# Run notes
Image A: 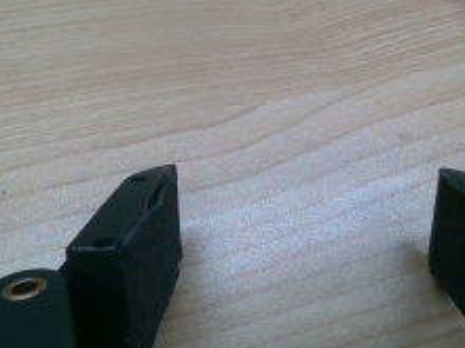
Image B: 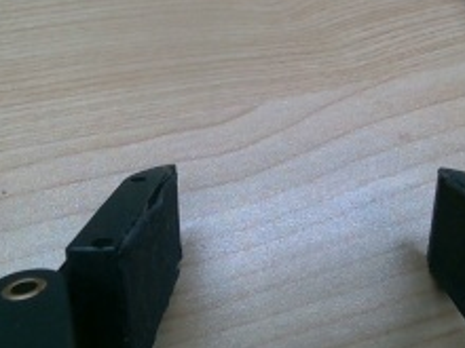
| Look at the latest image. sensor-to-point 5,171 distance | 4.9 in |
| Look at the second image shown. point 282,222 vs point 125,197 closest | point 125,197 |
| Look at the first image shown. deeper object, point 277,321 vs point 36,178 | point 36,178 |
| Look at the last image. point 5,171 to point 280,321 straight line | 3.2 in |
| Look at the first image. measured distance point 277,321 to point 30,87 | 3.8 in |
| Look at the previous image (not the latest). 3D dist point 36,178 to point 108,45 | 1.9 in |
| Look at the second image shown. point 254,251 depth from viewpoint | 4.3 in |
